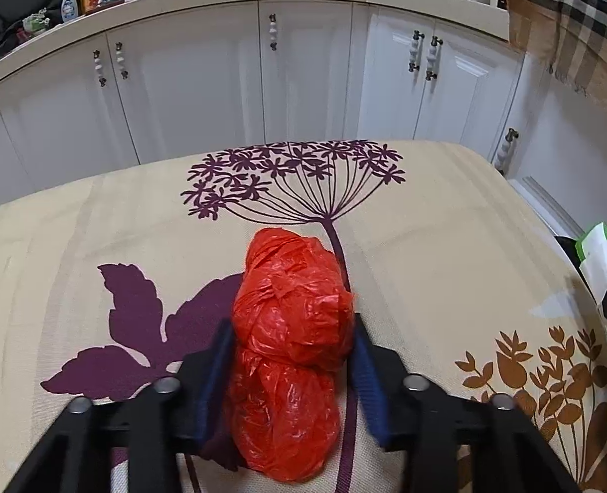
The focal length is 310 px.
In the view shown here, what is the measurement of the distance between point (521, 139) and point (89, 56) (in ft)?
3.502

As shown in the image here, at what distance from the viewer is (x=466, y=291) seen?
15.0 centimetres

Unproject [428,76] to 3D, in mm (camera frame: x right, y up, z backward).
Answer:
(310, 414, -619)

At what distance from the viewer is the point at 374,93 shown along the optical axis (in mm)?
898

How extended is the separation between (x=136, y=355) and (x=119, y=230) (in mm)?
94

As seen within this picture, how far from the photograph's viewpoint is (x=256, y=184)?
20.8cm

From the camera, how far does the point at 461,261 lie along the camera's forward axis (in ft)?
0.539

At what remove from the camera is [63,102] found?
0.627m

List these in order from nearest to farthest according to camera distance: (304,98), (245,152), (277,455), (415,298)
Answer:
1. (277,455)
2. (415,298)
3. (245,152)
4. (304,98)

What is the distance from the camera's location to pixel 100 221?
0.183m

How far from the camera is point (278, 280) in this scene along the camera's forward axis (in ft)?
0.334

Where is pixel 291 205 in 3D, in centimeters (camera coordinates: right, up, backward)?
(-0.7, 2.6, -19.3)

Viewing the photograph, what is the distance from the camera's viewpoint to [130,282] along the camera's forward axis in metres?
0.150

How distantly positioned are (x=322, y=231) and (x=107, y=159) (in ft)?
3.159

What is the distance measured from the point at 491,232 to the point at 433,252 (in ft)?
0.183

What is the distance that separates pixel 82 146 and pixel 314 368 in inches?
40.62

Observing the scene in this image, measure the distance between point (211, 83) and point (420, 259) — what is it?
0.869 metres

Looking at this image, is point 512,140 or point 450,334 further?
point 512,140

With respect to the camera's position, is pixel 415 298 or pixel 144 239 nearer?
pixel 415 298

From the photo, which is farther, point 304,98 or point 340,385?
point 304,98

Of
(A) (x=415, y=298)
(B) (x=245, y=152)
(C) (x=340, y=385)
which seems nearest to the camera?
(C) (x=340, y=385)

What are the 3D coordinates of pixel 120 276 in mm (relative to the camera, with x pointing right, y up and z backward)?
(-104, -17, -152)

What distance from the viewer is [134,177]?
217 millimetres
